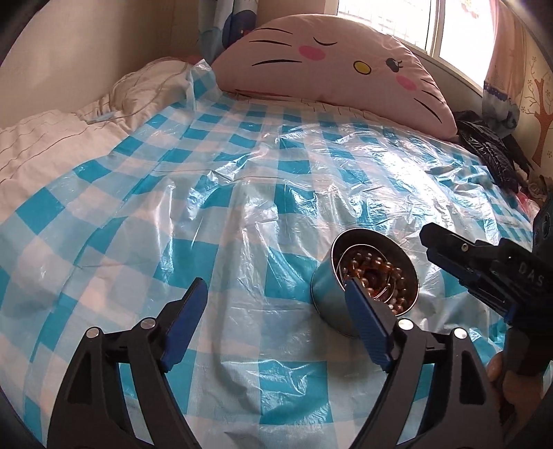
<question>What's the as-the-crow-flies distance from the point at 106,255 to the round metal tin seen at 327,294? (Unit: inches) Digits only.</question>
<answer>8.1</answer>
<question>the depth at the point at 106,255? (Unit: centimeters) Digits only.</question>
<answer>15.6</answer>
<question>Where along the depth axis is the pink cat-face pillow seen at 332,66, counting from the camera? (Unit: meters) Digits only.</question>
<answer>0.602</answer>
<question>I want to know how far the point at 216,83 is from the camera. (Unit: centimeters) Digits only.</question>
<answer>55.0</answer>
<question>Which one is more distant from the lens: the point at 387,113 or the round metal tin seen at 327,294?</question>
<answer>point at 387,113</answer>
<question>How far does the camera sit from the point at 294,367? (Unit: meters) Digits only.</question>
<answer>0.136</answer>
